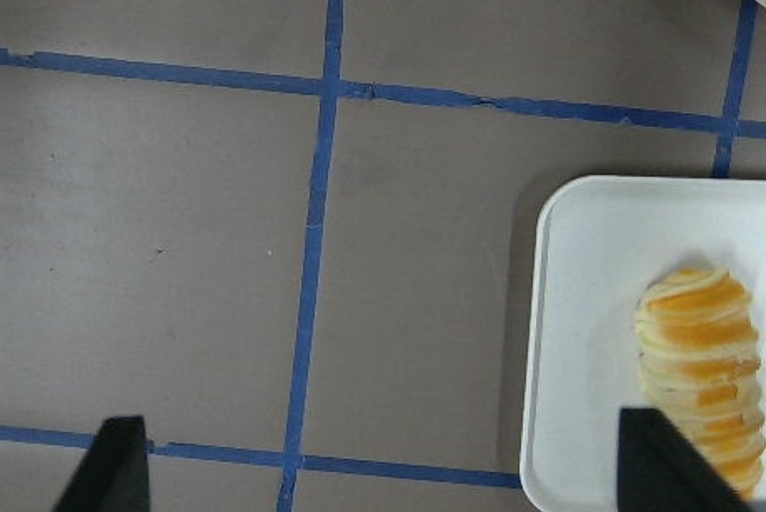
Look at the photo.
[request] From the fingertips, how far forward (along the gripper axis) is the plate near x=613, y=232? (in cm) Tell me briefly.
[reply] Roughly 30.4 centimeters.
[request] How far across, left or right, is the plate near x=613, y=232 from the jaws? (in cm) Tell me briefly.
[reply] Looks like 16.4 centimeters right.
